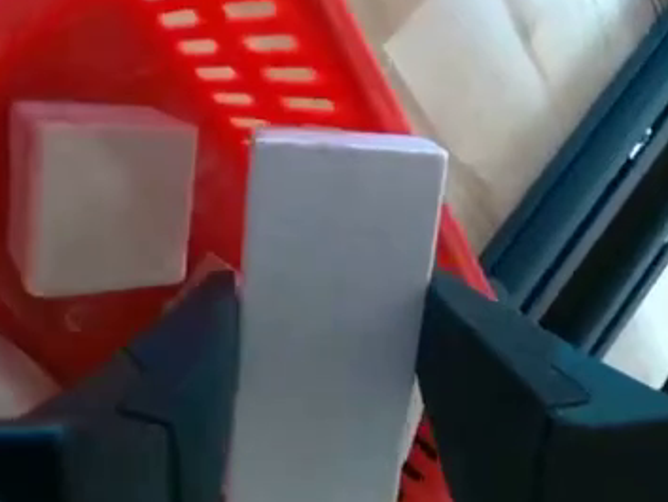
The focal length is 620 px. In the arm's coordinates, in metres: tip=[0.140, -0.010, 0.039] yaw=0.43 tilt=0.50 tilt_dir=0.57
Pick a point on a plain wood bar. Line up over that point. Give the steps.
Plain wood bar: pixel (335, 302)
Going straight down, the gripper lands at: (329, 293)
Gap right in the image ≈ -0.007 m
Gap up in the image ≈ 0.006 m
Image right, in the arm's axes = (cos(yaw), sin(yaw)) = (cos(0.43), sin(0.43)) = (0.909, 0.417)
Image up, in the arm's axes = (-sin(yaw), cos(yaw)) = (-0.417, 0.909)
Move = gap right × image right + gap up × image up = -0.007 × (0.909, 0.417) + 0.006 × (-0.417, 0.909) = (-0.009, 0.003) m
Target = tip + move = (0.140, -0.010) + (-0.009, 0.003) = (0.131, -0.007) m
Distance to move = √((-0.009)² + 0.003²) = 0.009 m
Lined up already (within 0.02 m)? 0.009 < 0.02, so yes
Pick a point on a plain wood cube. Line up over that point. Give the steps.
Plain wood cube: pixel (101, 201)
Going straight down, the gripper lands at: (329, 293)
Gap right in the image ≈ -0.031 m
Gap up in the image ≈ 0.013 m
Image right, in the arm's axes = (cos(yaw), sin(yaw)) = (cos(0.43), sin(0.43)) = (0.909, 0.417)
Image up, in the arm's axes = (-sin(yaw), cos(yaw)) = (-0.417, 0.909)
Move = gap right × image right + gap up × image up = -0.031 × (0.909, 0.417) + 0.013 × (-0.417, 0.909) = (-0.034, -0.001) m
Target = tip + move = (0.140, -0.010) + (-0.034, -0.001) = (0.106, -0.011) m
Distance to move = √((-0.034)² + (-0.001)²) = 0.034 m
Lined up already (within 0.02 m)? 0.034 ≥ 0.02, so no
